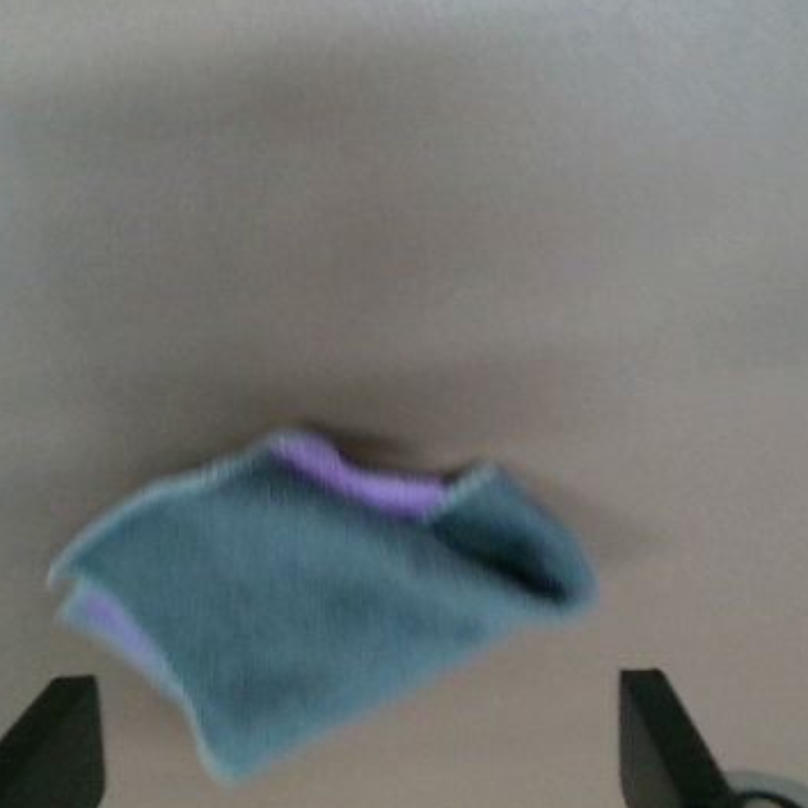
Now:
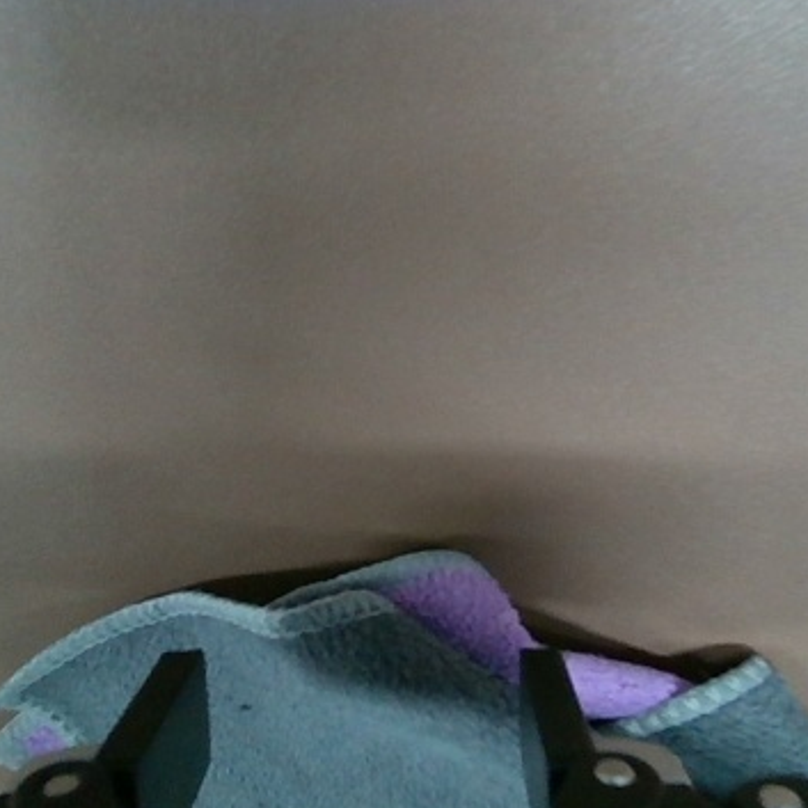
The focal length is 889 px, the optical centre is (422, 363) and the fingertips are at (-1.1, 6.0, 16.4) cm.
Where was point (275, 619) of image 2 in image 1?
[210, 479]
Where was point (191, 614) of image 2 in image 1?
[160, 495]
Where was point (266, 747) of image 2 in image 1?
[221, 577]
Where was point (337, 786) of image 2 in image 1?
[266, 592]
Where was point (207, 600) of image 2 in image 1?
[169, 482]
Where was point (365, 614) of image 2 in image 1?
[258, 467]
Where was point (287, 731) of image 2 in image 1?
[233, 555]
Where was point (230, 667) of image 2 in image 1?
[190, 523]
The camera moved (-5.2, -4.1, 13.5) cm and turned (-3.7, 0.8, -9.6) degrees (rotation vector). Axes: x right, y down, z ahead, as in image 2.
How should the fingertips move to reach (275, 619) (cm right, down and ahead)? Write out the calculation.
Same point in image 1: (210, 479)
Lens distortion: small
Without the rotation = (210, 479) rotated by (3.7, -0.8, 9.6) degrees = (186, 384)
Parallax in y = 384 − 619 = -235 px
Pixels from centre = 384 − 363 = 21 px
Depth = (focal length × move down − pixels from centre × move ahead) / parallax = (889 × (-4.1) − 21 × 13.5) / (-235) = (-3644.9 − 283.5) / (-235) = -3928.4 / (-235) = 16.7 cm
Right of the camera = (x − centre x) × depth / focal length = (275 − 422) × 16.7 / 889 = -2.8 cm
Down from the camera = (y − centre y) × depth / focal length = (619 − 363) × 16.7 / 889 = 4.8 cm
From the fingertips = (right, down, depth) − fingertips = (-2.8, 4.8, 16.7) − (-1.1, 6.0, 16.4) = (-1.7, -1.2, 0.3) cm
Between the fingers? maybe
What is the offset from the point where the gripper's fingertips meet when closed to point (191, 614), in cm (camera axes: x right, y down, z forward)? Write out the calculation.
Same point in image 1: (160, 495)
Lens distortion: small
Without the rotation = (160, 495) rotated by (3.7, -0.8, 9.6) degrees = (135, 391)
Parallax in y = 391 − 614 = -223 px
Pixels from centre = 391 − 363 = 28 px
Depth = (focal length × move down − pixels from centre × move ahead) / parallax = (889 × (-4.1) − 28 × 13.5) / (-223) = (-3644.9 − 378) / (-223) = -4022.9 / (-223) = 18.0 cm
Right of the camera = (x − centre x) × depth / focal length = (191 − 422) × 18.0 / 889 = -4.7 cm
Down from the camera = (y − centre y) × depth / focal length = (614 − 363) × 18.0 / 889 = 5.1 cm
From the fingertips = (right, down, depth) − fingertips = (-4.7, 5.1, 18.0) − (-1.1, 6.0, 16.4) = (-3.6, -0.9, 1.6) cm
Between the fingers? no
